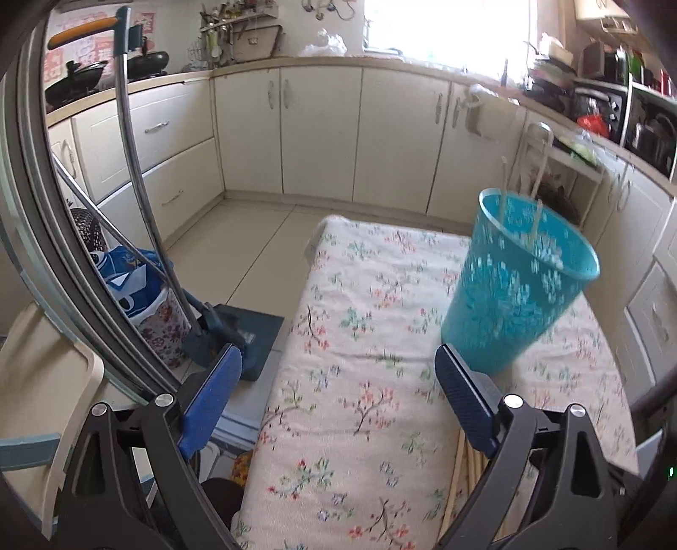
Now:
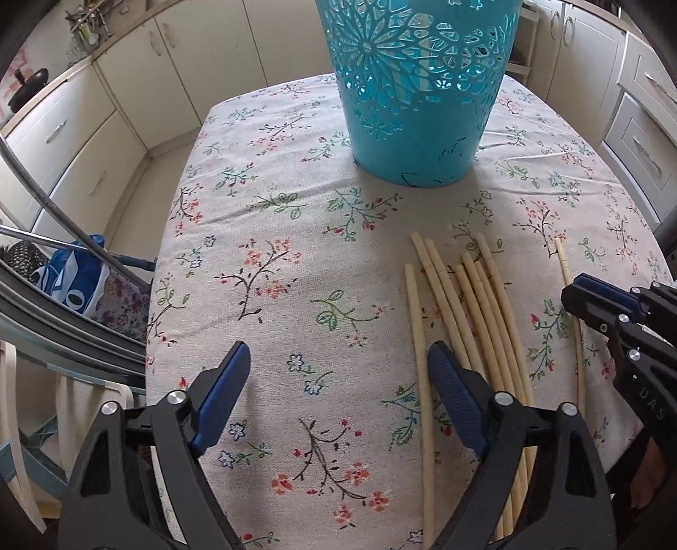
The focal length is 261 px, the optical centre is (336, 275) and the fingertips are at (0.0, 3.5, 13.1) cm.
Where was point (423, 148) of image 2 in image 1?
[490, 357]
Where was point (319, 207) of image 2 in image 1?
[415, 374]
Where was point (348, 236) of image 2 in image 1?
[429, 400]
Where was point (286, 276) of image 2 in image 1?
[389, 416]
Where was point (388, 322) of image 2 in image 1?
[440, 454]
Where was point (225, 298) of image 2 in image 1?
[345, 418]
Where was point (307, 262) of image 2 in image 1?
[402, 410]
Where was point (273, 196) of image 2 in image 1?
[386, 353]
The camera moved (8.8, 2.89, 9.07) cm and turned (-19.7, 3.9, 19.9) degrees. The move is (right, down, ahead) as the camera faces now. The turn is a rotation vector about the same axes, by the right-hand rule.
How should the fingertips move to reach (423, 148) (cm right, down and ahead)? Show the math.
Same point in image 1: (490, 357)
Lens distortion: too large to triangulate
Depth ≈ 14.1 cm
Right of the camera ≈ 5.3 cm
Down from the camera ≈ -7.8 cm
Offset = (right, down, depth) − fingertips = (5.3, -7.8, 14.1) − (0.0, 3.5, 13.1) = (5.3, -11.3, 1.0) cm
Between the fingers? no
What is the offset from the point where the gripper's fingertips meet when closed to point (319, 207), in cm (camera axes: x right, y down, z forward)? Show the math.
Same point in image 1: (415, 374)
Lens distortion: too large to triangulate
Depth ≈ 17.1 cm
Right of the camera = (x − centre x) × depth / focal length = (319 − 336) × 17.1 / 261 = -1.1 cm
Down from the camera = (y − centre y) × depth / focal length = (207 − 275) × 17.1 / 261 = -4.5 cm
Offset = (right, down, depth) − fingertips = (-1.1, -4.5, 17.1) − (0.0, 3.5, 13.1) = (-1.1, -8.0, 4.0) cm
Between the fingers? no
